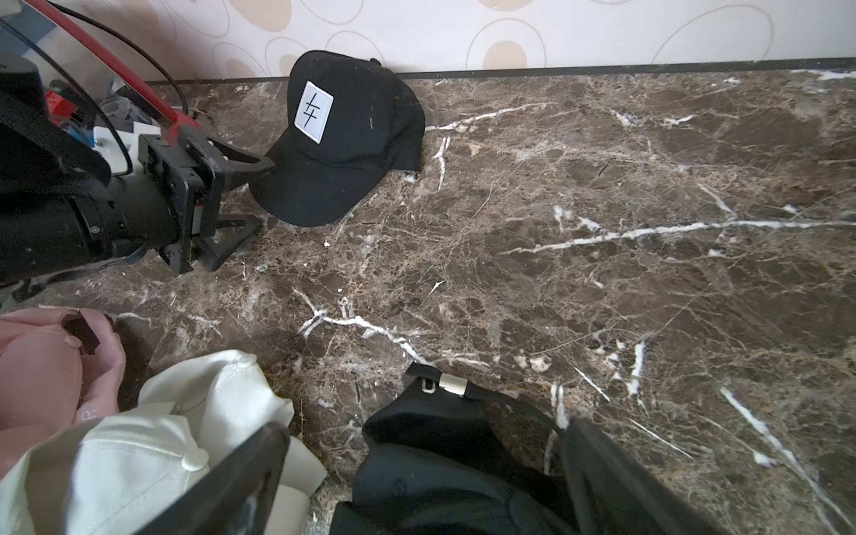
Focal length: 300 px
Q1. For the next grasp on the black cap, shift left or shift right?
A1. left

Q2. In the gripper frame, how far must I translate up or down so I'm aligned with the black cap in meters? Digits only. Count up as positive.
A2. +0.065

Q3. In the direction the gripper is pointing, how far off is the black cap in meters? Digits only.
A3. 0.289

